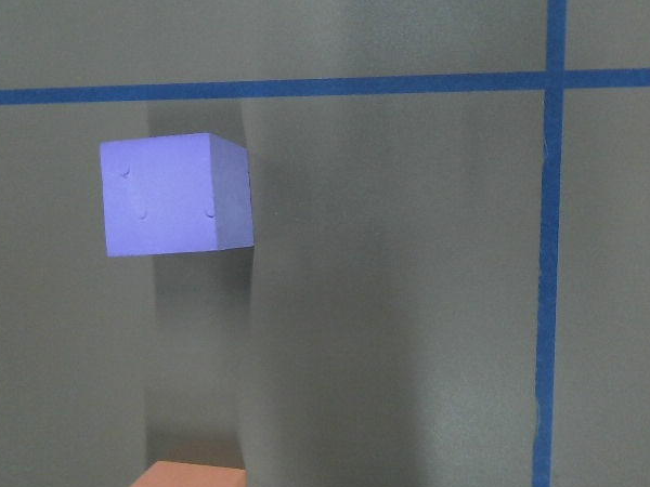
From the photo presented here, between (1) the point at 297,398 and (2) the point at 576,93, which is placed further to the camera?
(1) the point at 297,398

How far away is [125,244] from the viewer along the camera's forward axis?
26.3 centimetres

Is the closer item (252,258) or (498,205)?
(498,205)

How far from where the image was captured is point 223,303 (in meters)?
0.320

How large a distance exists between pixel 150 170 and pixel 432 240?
0.535ft

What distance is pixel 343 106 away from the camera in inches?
11.84

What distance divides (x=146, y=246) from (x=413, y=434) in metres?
0.191

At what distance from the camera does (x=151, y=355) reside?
0.329 meters

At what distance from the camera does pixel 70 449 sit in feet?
1.124

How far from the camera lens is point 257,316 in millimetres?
316

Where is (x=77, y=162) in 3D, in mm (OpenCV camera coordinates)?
(-164, -53, 331)

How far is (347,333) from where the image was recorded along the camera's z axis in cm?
30.8

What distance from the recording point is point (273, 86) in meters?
0.307

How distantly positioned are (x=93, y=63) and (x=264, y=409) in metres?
0.250

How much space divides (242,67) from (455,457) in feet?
0.890

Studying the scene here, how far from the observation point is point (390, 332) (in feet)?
0.995

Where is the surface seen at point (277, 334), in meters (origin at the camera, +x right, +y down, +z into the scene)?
(-0.030, 0.058, 0.315)

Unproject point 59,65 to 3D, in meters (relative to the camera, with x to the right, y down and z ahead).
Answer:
(-0.175, -0.118, 0.330)

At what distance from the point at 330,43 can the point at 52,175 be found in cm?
20.3

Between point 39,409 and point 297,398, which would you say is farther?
point 39,409

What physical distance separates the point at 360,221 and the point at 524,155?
102 millimetres
